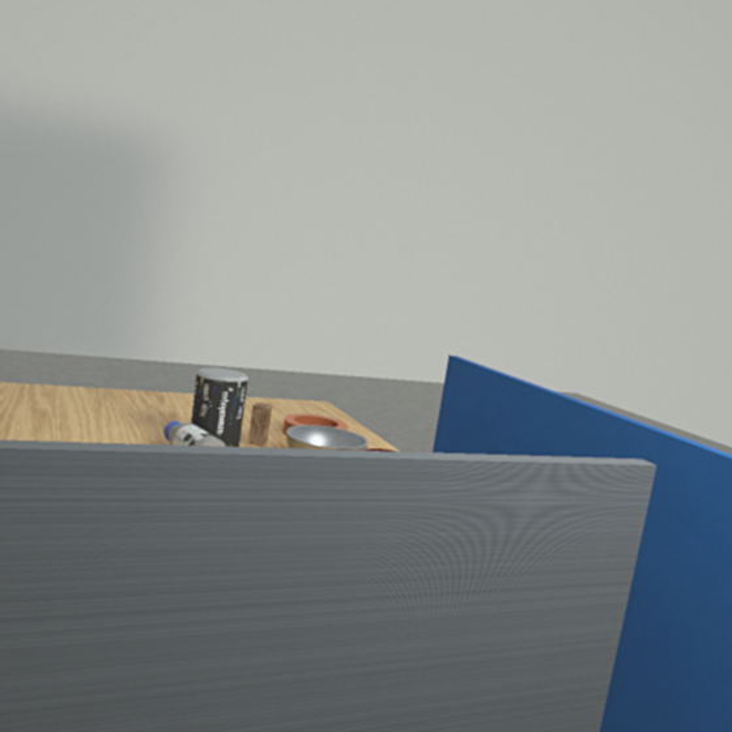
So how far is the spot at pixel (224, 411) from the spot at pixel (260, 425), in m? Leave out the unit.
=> 0.088
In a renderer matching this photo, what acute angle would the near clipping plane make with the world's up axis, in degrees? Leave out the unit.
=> 8
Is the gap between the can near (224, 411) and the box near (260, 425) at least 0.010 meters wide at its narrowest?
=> yes
